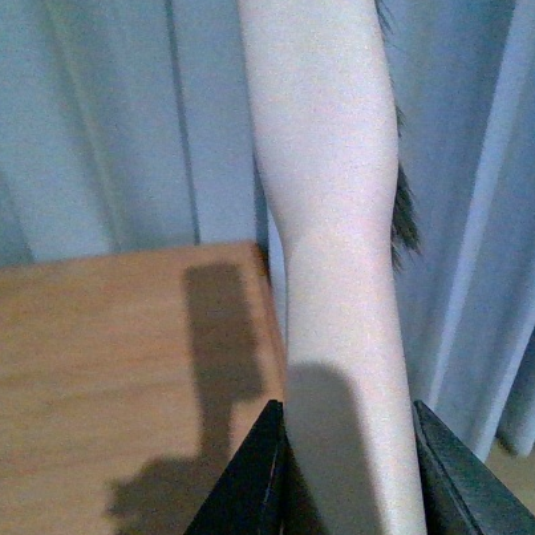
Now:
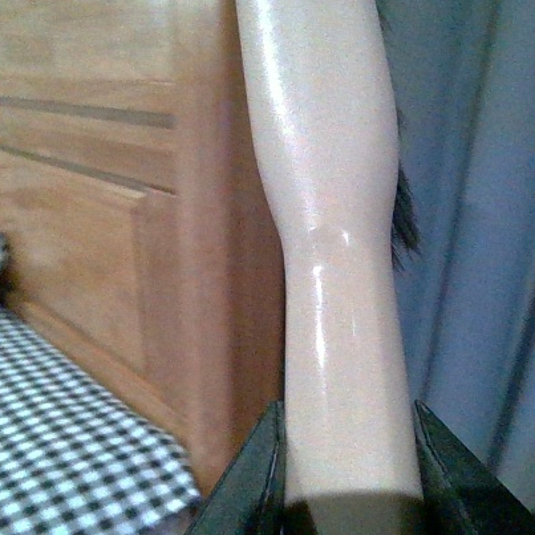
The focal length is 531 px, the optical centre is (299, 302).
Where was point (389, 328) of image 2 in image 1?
moved
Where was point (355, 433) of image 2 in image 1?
moved
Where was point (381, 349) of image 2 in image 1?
moved
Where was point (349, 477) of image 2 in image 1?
moved
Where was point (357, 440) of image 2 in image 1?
moved
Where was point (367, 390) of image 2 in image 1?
moved
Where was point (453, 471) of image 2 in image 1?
on the gripper
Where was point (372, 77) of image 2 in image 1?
moved
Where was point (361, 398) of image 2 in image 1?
moved
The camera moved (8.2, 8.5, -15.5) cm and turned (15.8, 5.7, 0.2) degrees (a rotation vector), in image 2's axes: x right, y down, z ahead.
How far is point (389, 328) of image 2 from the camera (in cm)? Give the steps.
In image 1: it moved, so can't triangulate
Depth ~ 9.6 cm
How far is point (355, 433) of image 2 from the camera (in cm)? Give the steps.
In image 1: it moved, so can't triangulate
Depth ~ 8.4 cm
